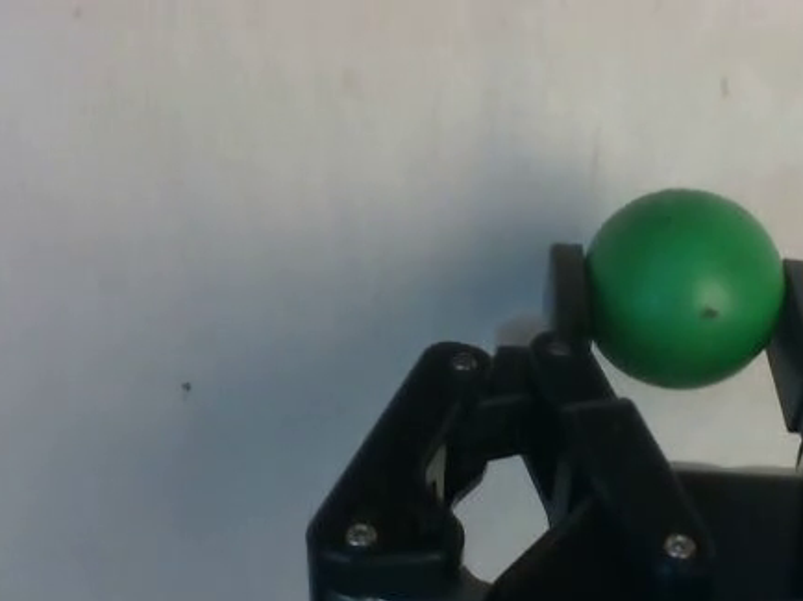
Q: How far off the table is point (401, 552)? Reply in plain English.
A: It's 16.5 cm up.
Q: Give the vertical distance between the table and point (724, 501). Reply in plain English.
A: It's 16.5 cm up.
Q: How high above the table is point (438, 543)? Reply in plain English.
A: It's 16.3 cm up.
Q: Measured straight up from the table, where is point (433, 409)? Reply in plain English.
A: Its height is 13.4 cm.
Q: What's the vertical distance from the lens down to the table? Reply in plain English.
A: The camera is at 28.5 cm.
